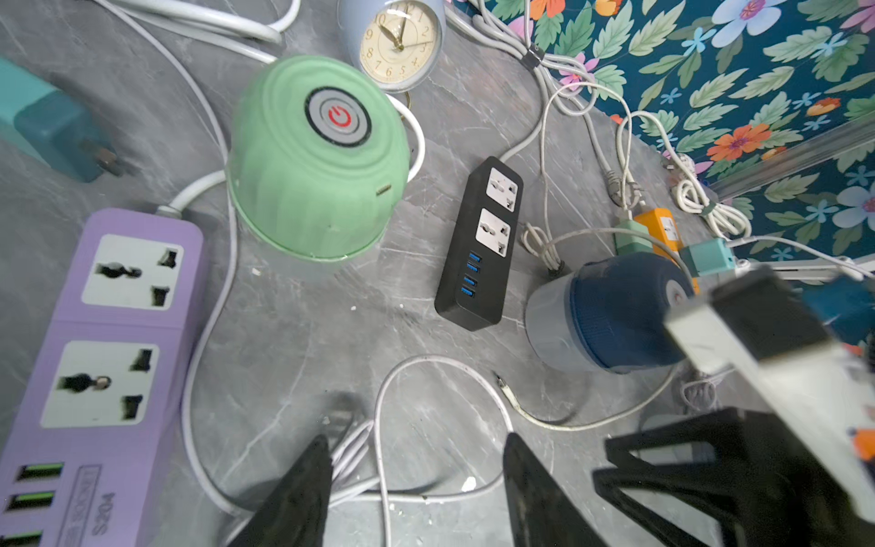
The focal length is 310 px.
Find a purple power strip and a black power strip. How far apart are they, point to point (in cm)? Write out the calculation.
Purple power strip: pixel (92, 504), depth ≈ 12.5 cm
Black power strip: pixel (472, 289), depth ≈ 24.7 cm
Gap in the image plane ≈ 19.2 cm
Depth gap = 24.7 − 12.5 = 12.2 cm
Straight-line distance = √(gap in the image plane² + depth gap²) = √(19.2² + 12.2²) = 22.7 cm
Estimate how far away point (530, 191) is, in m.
0.367
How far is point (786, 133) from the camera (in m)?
0.556
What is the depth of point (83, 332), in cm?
13.7
